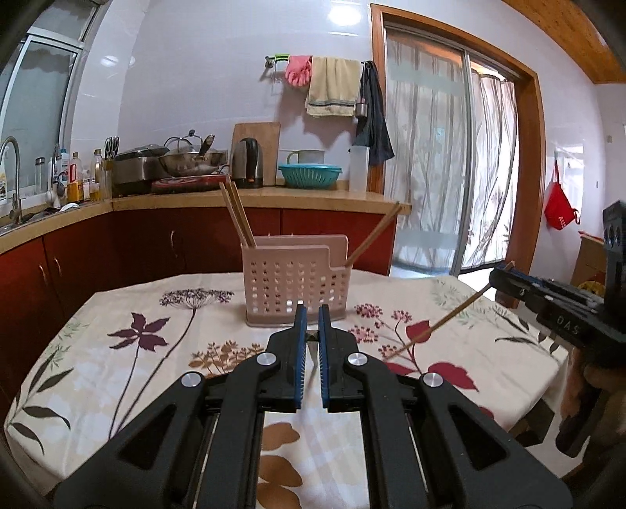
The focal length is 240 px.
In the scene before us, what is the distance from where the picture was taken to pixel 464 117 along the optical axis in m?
1.269

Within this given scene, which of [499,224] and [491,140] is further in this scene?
[499,224]

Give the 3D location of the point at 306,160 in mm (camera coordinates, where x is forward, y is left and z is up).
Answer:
(1046, 29, 419)

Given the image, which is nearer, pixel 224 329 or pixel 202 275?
pixel 224 329

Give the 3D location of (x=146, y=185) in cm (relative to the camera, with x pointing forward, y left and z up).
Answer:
(88.1, 76.3, 30.6)

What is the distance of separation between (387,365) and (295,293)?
0.185 meters

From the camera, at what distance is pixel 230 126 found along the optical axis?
1.141 m

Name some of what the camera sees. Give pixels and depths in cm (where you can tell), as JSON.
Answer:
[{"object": "bench", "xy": [117, 375]}, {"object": "chopstick", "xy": [457, 310]}, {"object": "pink perforated utensil holder", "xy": [290, 278], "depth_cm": 37.6}]

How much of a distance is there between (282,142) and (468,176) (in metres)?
1.233

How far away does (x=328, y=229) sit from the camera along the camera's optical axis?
75.0 cm

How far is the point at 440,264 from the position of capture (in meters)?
1.569

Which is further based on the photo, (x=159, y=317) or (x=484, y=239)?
(x=484, y=239)

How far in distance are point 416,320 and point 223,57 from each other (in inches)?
62.17

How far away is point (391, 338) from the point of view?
37.8cm

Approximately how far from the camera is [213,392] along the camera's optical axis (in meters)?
0.067

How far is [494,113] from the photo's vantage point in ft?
4.079

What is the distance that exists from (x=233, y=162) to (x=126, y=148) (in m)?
0.949

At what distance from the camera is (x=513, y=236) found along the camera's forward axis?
151.8 cm
